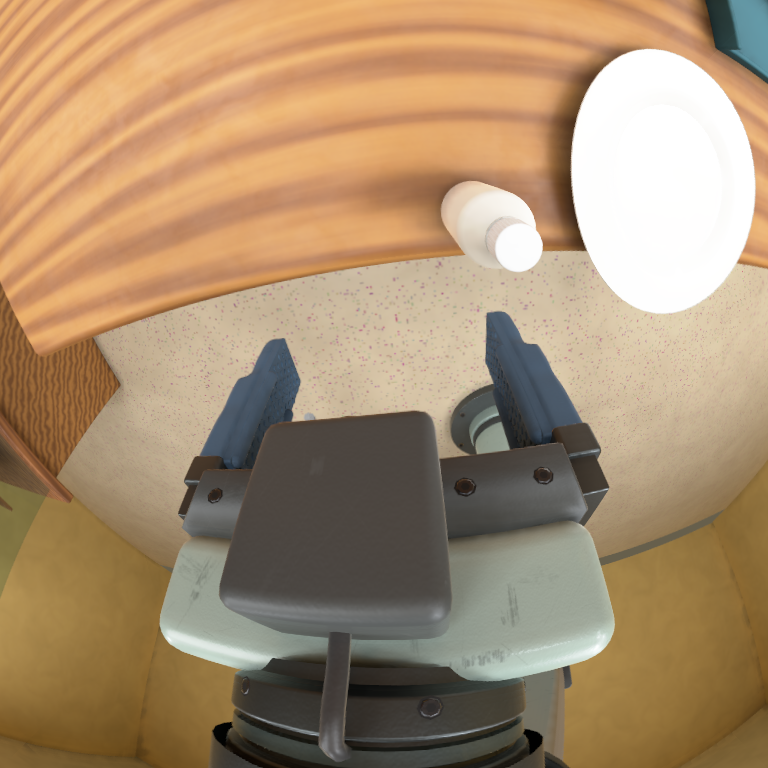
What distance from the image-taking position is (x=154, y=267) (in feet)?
0.83

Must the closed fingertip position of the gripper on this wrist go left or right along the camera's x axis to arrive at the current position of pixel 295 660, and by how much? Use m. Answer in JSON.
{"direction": "left", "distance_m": 0.017}

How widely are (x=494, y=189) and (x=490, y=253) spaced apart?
0.04 meters

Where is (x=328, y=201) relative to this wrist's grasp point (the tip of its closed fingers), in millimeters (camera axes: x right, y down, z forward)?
(-44, -124, 70)

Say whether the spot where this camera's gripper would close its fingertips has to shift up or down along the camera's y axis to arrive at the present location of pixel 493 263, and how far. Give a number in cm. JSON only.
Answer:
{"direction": "up", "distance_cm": 5.3}

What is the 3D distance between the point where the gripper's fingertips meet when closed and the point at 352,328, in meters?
1.13

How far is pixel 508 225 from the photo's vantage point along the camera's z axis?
5.46 inches

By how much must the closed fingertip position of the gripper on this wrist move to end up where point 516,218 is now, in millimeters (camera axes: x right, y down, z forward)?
(67, -68, -10)

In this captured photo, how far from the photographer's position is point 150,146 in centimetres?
18.1

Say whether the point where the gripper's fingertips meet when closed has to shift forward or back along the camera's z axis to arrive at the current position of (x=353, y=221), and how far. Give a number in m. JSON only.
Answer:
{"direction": "forward", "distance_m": 0.080}

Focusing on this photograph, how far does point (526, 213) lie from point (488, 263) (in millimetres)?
38

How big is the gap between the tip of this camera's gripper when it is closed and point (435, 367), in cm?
123.6

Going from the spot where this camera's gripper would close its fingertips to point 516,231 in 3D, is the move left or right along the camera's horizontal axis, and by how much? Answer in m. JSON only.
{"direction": "right", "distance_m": 0.062}

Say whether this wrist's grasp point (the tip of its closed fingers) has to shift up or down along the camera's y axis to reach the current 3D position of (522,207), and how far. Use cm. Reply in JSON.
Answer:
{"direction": "up", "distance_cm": 8.2}

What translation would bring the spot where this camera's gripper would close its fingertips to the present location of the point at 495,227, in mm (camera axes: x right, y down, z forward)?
(55, -62, -10)

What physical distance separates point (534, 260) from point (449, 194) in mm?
101

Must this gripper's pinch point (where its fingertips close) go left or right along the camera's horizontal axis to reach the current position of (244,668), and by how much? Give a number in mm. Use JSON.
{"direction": "left", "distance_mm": 28}

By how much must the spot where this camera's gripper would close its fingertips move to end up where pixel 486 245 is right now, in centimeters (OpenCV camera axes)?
(5.3, -5.7, 0.3)

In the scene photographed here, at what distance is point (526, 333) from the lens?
125.4cm

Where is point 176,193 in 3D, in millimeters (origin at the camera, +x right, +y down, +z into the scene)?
(-178, -164, 212)
